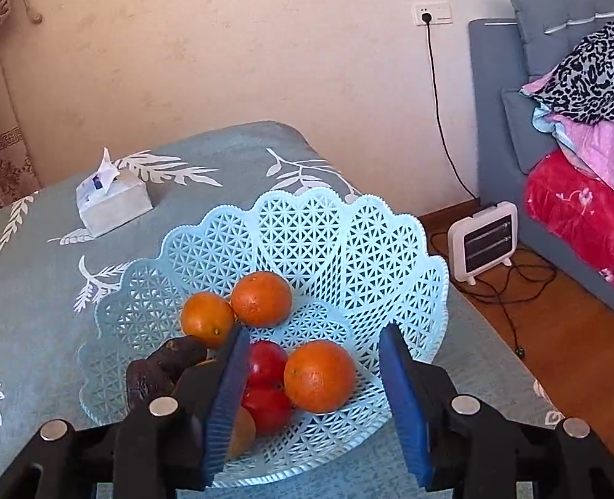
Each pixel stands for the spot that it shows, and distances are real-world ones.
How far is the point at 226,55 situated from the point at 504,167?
3.672 feet

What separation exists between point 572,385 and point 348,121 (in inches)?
45.21

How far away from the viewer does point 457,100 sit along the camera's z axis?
54.09 inches

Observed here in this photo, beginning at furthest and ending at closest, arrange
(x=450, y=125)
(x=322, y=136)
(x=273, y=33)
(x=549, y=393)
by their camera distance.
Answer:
(x=450, y=125) > (x=322, y=136) > (x=273, y=33) > (x=549, y=393)

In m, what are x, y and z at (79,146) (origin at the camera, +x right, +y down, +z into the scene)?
(-0.772, -0.343, 1.090)

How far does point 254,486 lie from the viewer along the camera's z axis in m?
0.160

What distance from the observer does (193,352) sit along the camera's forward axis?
0.670ft

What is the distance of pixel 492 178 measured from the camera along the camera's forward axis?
144.4 centimetres

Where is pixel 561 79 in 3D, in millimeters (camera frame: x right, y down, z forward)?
(914, -603, 1034)

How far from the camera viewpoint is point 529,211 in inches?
48.64

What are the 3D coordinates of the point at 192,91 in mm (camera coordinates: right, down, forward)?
(-375, -514, 1124)

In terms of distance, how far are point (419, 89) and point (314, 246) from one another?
127.6 cm

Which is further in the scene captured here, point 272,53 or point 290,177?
point 272,53

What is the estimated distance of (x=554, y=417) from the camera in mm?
156

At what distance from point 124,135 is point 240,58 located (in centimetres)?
46.2

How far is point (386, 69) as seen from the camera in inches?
49.21

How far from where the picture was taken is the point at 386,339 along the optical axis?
0.367 ft

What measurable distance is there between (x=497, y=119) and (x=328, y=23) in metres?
0.741

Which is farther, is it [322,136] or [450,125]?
[450,125]

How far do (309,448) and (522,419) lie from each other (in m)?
0.109

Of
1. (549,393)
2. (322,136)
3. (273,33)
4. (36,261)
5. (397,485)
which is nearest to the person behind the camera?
(397,485)

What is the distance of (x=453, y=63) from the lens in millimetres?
1292

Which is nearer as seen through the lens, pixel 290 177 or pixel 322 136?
pixel 290 177
